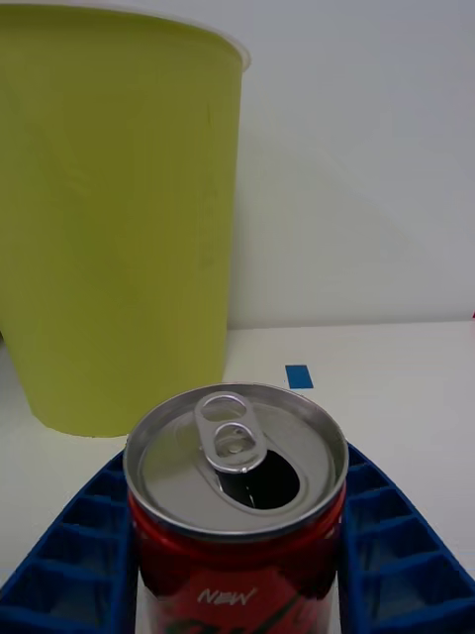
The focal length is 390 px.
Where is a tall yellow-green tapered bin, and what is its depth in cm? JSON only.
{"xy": [118, 170], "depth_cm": 18.9}
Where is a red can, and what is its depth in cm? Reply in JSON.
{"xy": [241, 538], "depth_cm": 8.3}
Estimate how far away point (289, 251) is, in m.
0.389
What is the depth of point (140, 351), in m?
0.236
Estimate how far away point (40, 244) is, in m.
0.200
